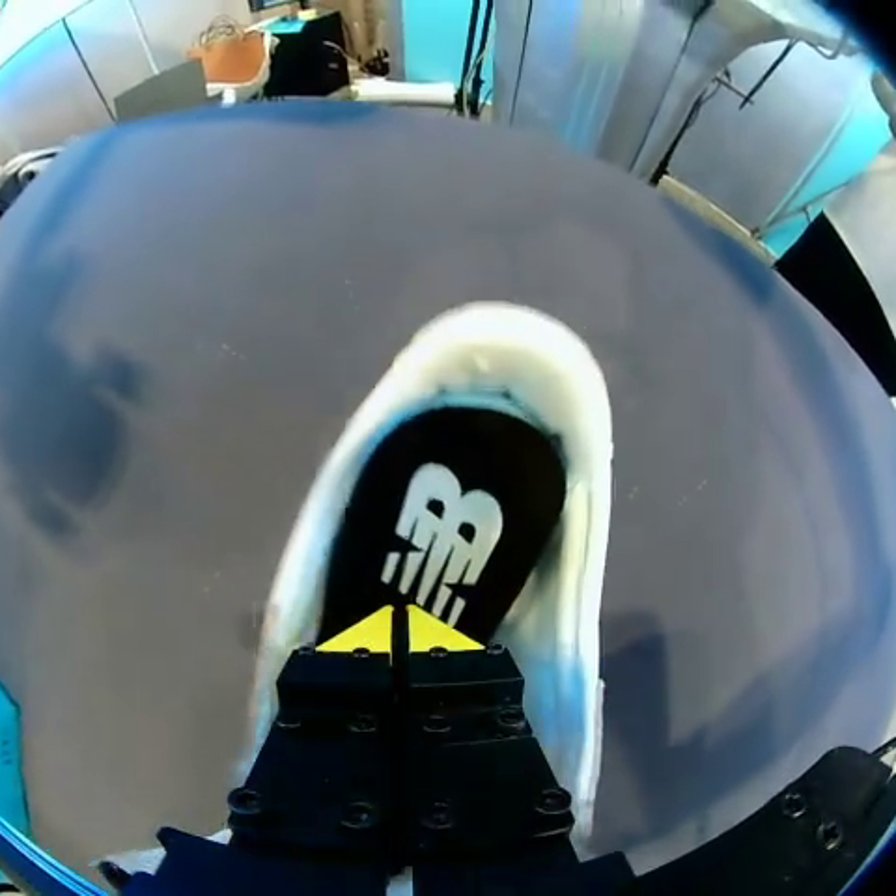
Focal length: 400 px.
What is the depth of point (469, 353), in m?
0.089
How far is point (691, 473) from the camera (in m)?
0.184
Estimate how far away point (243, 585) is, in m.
0.176
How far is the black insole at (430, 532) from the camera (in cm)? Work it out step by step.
Actual span ≈ 5.2 cm
Edge pixels: (349, 505), (532, 566)
Span in pixels = √((532 - 349)² + (566 - 505)²) = 193 px
Depth = focal length · actual span / span in pixels = 400 · 5.2 / 193 = 10.8 cm
